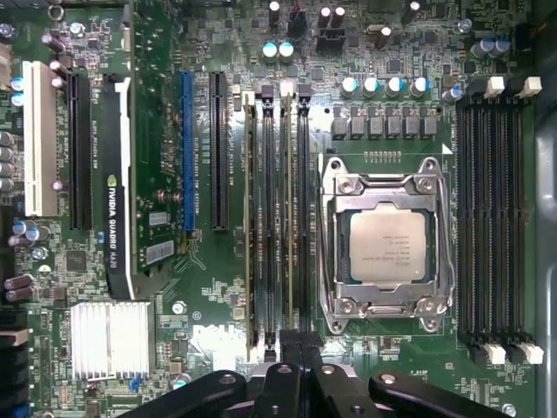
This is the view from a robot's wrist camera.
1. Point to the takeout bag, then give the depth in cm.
I can't see the takeout bag here.
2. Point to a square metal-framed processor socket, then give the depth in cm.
(x=388, y=244), 19.6 cm
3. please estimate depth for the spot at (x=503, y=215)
19.8 cm
